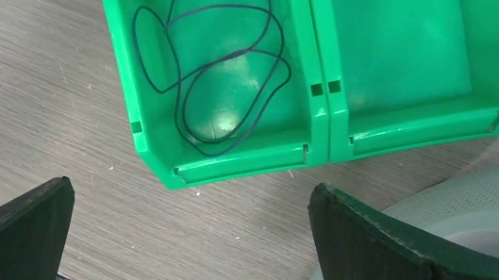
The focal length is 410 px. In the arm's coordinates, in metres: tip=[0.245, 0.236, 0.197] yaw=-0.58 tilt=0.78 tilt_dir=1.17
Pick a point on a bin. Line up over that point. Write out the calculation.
Bin: pixel (239, 164)
Spot straight below the gripper: (229, 140)
Gap right in the picture ≈ 0.008 m
Gap up in the picture ≈ -0.015 m
Picture right, in the arm's axes = (cos(yaw), sin(yaw)) = (cos(-0.58), sin(-0.58)) = (0.836, -0.548)
Picture up, in the arm's axes = (-sin(yaw), cos(yaw)) = (0.548, 0.836)
Move = gap right · picture right + gap up · picture up = 0.008 · (0.836, -0.548) + (-0.015) · (0.548, 0.836) = (-0.002, -0.017) m
Goal = tip + move = (0.245, 0.236) + (-0.002, -0.017) = (0.243, 0.219) m
Distance to move = √((-0.002)² + (-0.017)²) = 0.017 m
Lined up before moving (within 0.02 m)? 0.017 < 0.02, so yes
